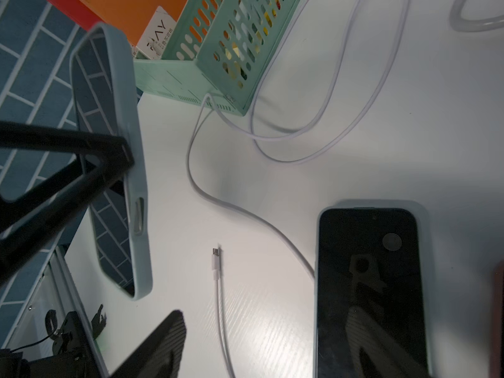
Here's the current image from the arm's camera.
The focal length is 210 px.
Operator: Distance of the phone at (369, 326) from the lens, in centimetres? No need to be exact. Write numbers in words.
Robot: eight centimetres
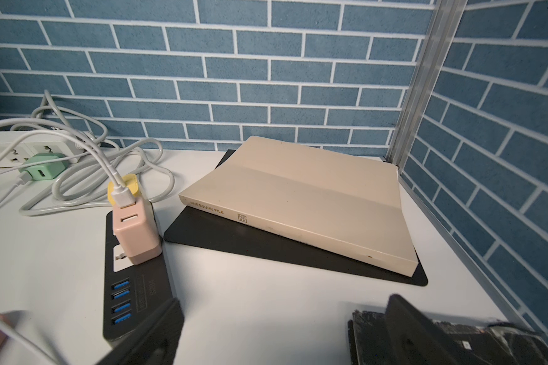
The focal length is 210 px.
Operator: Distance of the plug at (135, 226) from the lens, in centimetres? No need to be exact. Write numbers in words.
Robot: eighteen centimetres
